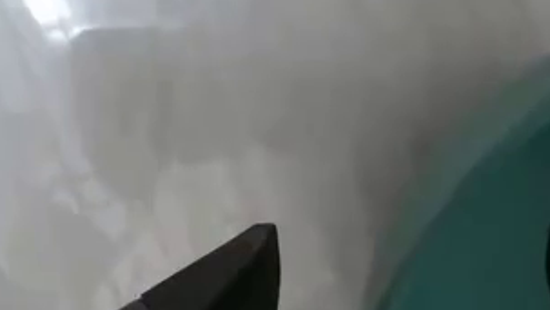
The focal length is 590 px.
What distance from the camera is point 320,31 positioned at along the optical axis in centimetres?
17.5

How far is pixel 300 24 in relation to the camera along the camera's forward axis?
0.571ft

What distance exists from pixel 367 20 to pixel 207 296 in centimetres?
12.1

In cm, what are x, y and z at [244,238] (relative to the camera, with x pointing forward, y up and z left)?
(10.1, -1.4, 0.5)

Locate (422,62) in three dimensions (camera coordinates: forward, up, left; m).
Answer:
(0.181, 0.029, -0.047)

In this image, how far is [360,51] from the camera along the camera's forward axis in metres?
0.18

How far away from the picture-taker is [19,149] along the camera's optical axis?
175 mm

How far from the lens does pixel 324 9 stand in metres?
0.17

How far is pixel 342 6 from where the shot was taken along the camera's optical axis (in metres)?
0.17

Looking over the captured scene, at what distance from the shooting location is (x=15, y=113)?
17.4 cm

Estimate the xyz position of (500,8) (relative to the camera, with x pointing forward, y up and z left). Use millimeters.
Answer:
(180, 47, -72)

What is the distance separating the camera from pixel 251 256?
0.09 m

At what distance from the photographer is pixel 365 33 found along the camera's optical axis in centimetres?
17.7
